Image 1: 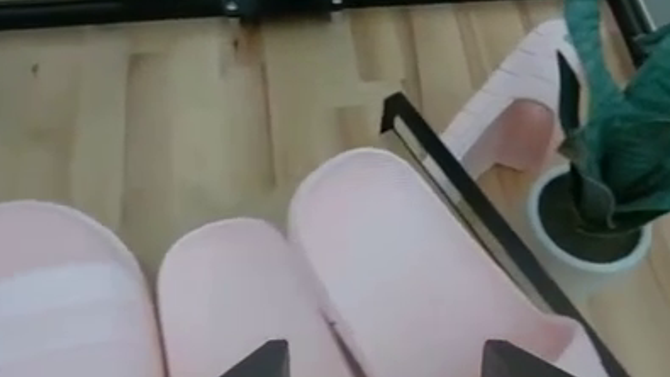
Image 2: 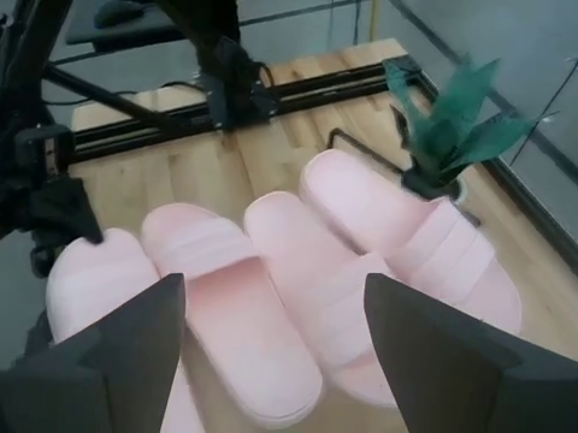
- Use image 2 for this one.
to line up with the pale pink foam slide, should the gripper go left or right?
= left
